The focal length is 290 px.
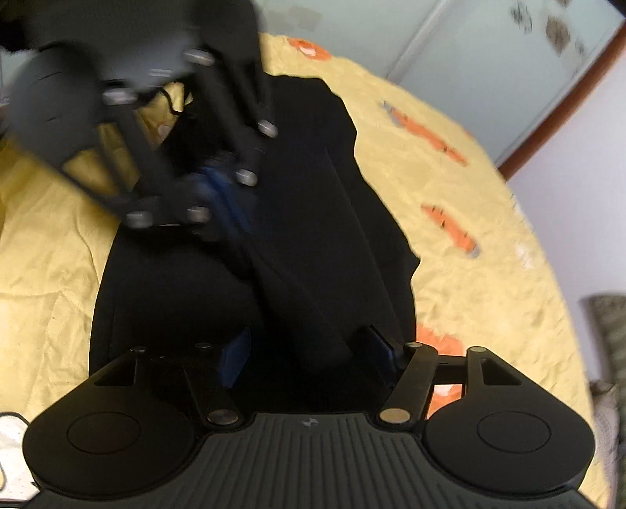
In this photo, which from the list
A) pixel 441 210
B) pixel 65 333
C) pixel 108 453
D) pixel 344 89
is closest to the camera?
pixel 108 453

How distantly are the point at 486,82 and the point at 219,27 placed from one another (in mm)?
1167

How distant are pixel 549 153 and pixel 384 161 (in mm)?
1336

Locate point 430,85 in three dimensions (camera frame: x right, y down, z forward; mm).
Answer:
(419, -621, 824)

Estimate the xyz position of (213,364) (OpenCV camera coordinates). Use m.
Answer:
(-0.028, 0.030, 0.080)

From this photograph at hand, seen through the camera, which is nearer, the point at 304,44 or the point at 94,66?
the point at 94,66

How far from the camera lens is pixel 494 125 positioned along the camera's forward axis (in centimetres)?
98.7

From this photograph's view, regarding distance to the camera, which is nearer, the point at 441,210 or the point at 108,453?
the point at 108,453

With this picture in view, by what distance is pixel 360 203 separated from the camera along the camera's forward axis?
0.802ft

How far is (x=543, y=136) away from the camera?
980 mm

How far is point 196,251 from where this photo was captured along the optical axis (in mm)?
144

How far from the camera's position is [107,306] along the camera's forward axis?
112 millimetres

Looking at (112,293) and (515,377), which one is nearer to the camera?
(515,377)

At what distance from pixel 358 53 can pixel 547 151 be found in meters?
1.063

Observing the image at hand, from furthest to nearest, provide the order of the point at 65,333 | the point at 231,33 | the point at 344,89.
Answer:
the point at 344,89 → the point at 65,333 → the point at 231,33

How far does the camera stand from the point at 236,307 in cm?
13.6

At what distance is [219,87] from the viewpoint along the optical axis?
0.305 feet

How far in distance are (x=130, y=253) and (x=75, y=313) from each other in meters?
0.050

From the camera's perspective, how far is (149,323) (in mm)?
118

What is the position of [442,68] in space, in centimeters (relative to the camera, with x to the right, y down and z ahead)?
(45.3, -66.6, 76.4)

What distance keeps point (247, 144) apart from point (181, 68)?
0.041m

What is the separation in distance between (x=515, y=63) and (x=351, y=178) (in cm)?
110.8

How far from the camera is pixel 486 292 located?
293mm
